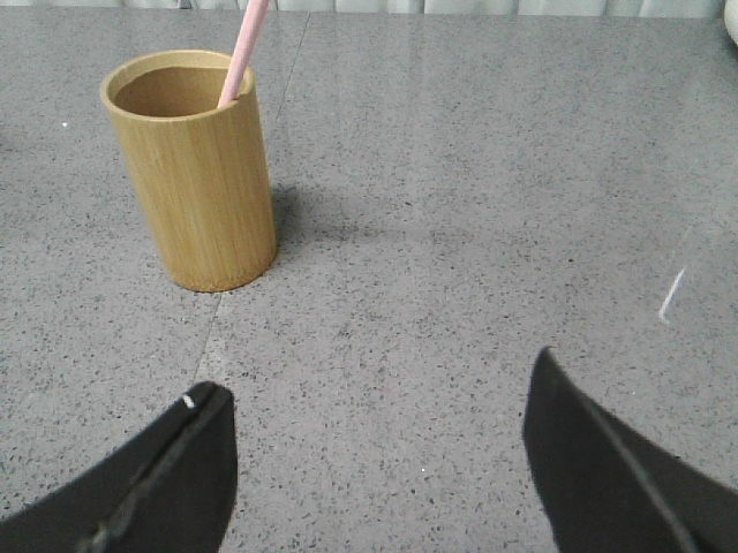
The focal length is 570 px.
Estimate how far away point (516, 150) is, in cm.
49.5
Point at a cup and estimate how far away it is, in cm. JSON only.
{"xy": [196, 161], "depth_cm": 30.6}
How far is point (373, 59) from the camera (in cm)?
61.7
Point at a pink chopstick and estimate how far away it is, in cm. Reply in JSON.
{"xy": [251, 31], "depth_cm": 27.1}
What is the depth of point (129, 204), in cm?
44.6
